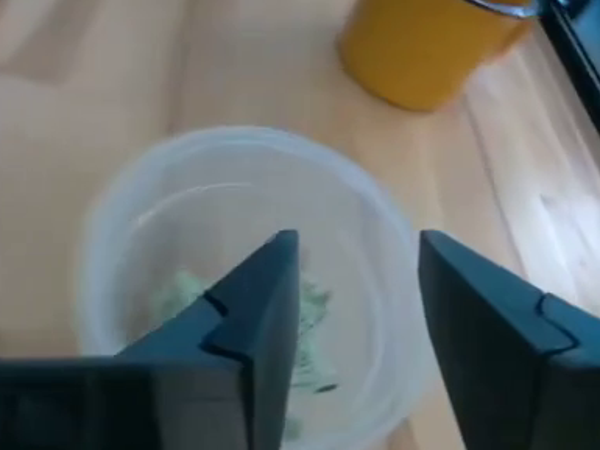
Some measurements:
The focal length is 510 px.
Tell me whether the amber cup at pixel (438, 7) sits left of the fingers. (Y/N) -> N
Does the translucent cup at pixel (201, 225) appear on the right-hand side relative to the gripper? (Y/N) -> N
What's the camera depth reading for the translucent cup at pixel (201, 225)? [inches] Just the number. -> 7.5
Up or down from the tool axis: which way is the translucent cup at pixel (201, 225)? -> down
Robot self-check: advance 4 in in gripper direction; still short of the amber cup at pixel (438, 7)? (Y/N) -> Y
